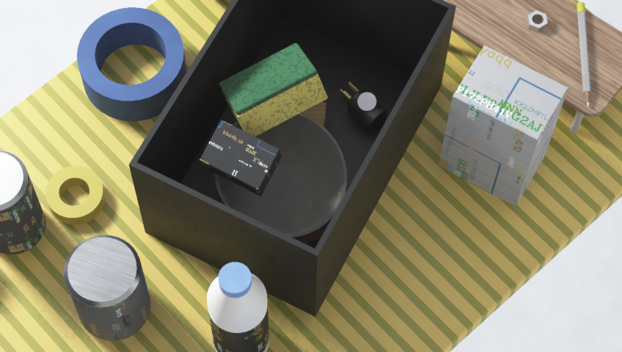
### What is the distance between the camera and the box at (240, 158) (feet)? Format: JSON
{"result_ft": 4.8}

### Depth-wise, which is further back, point (78, 29) or the pencil at (584, 51)? Format: JSON
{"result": "point (78, 29)"}

### Can you tell how far the nut at (539, 17) is from the camera (feet)? Format: JSON
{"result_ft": 5.2}

